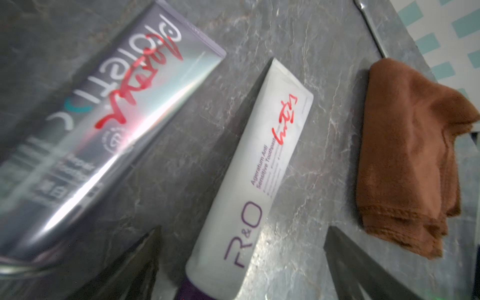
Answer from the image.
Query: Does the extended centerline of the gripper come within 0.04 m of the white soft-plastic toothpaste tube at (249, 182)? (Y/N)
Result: Y.
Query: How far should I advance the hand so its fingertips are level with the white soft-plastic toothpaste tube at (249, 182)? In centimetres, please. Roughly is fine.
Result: 2
